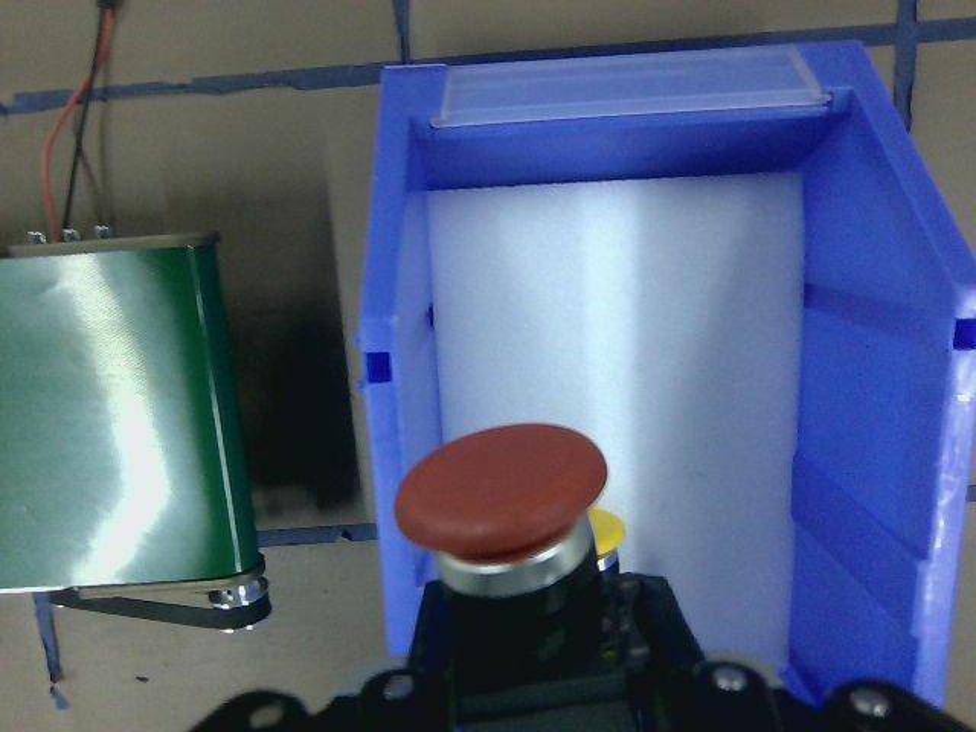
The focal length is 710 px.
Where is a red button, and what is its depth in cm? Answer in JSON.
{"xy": [504, 491], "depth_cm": 13.3}
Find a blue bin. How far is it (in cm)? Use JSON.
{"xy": [889, 273], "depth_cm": 25.8}
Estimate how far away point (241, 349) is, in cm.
37.2
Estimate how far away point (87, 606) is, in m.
0.347
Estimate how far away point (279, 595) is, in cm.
40.4
